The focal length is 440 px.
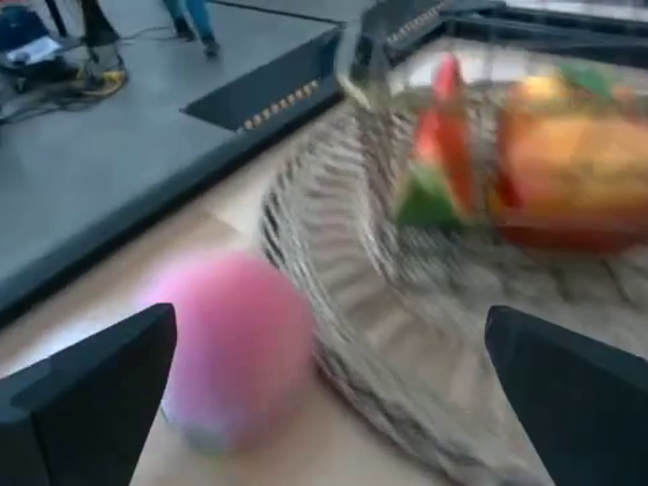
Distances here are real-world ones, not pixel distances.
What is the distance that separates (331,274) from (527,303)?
4.19 inches

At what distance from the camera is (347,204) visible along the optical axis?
1.007 feet

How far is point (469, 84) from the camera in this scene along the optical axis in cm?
43.5

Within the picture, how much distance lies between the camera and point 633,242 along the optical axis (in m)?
0.231

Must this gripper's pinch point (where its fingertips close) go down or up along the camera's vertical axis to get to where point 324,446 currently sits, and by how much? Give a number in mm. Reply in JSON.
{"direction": "down", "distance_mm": 71}

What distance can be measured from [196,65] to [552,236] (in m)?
2.889

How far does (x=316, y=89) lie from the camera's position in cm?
42.5

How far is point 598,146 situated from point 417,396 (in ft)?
0.488

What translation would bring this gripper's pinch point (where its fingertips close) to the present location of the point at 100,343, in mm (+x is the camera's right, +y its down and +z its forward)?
(-44, -2, -32)

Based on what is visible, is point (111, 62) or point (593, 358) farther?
point (111, 62)

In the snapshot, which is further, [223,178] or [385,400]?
[223,178]

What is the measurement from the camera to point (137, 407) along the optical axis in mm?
83

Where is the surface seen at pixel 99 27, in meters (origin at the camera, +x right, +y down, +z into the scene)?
(-1.561, -1.496, 2.925)

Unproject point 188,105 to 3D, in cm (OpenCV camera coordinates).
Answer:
(-73.0, -73.5, 230.5)

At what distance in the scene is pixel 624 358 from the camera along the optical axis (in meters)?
0.079

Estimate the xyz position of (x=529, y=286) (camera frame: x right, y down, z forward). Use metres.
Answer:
(0.112, 0.024, 0.247)

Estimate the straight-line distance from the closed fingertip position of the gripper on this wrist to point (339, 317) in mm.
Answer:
127

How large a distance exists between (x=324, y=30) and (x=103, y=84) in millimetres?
1503

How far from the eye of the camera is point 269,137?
1.211 ft

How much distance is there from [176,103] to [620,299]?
97.23 inches

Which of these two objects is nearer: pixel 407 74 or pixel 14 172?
pixel 407 74

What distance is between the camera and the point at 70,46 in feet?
9.115

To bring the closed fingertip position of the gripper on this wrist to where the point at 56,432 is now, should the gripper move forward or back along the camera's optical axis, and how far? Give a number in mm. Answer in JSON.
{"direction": "back", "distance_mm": 51}

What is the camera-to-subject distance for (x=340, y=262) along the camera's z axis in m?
0.267

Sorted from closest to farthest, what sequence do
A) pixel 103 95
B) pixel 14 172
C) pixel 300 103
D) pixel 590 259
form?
1. pixel 590 259
2. pixel 300 103
3. pixel 14 172
4. pixel 103 95

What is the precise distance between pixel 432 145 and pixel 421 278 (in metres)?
0.077

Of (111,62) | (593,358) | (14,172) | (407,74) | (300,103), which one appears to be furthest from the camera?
(111,62)
